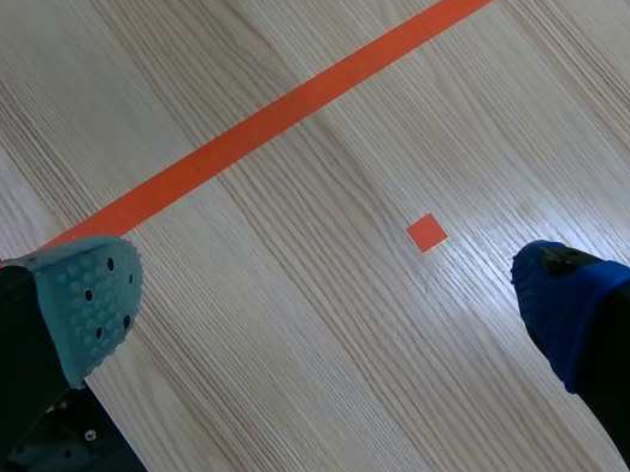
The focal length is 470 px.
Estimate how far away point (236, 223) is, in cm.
28.9
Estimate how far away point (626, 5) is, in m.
0.365
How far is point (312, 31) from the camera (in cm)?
32.2
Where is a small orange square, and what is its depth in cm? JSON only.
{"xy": [427, 231], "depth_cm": 30.5}
